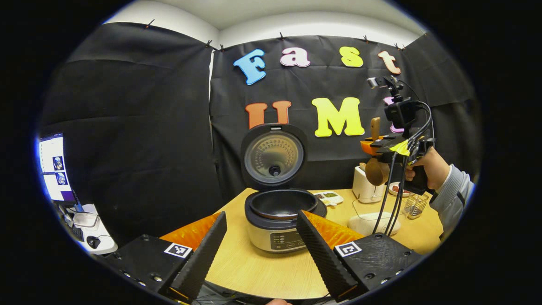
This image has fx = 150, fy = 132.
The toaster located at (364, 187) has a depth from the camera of 55cm.
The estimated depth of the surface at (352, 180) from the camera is 85cm.
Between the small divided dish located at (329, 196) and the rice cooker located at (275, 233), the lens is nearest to the rice cooker.
